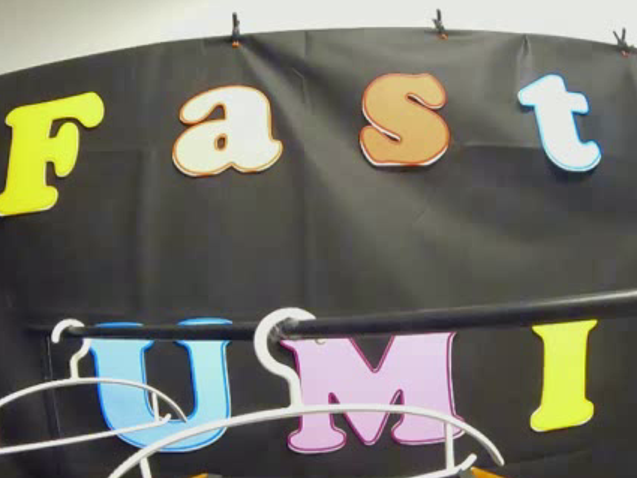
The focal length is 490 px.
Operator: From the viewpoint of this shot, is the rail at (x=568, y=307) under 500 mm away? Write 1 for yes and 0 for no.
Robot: 1
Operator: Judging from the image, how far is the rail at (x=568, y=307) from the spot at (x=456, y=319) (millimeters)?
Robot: about 75 mm
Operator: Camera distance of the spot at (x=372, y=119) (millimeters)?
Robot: about 988 mm
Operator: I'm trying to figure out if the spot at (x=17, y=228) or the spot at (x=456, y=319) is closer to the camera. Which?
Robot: the spot at (x=456, y=319)
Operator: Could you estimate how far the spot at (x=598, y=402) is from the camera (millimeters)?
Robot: about 841 mm
